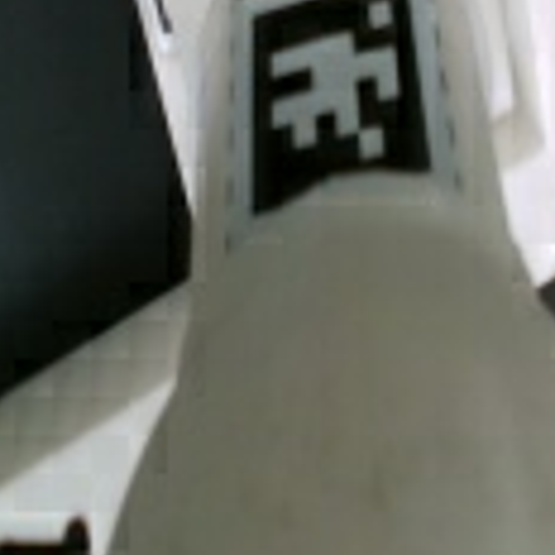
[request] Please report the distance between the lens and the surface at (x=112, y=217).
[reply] 20.6cm.
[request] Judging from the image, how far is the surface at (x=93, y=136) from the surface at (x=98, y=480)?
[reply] Around 5.0cm.
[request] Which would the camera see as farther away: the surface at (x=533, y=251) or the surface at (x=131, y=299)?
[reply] The more distant is the surface at (x=131, y=299).
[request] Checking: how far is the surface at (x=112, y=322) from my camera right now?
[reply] About 21.4cm from the camera.
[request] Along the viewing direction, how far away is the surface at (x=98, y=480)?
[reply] The surface at (x=98, y=480) sits about 19.0cm away.
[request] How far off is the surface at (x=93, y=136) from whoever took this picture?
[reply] Around 20.1cm.
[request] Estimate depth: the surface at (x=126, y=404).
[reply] About 18.7cm.
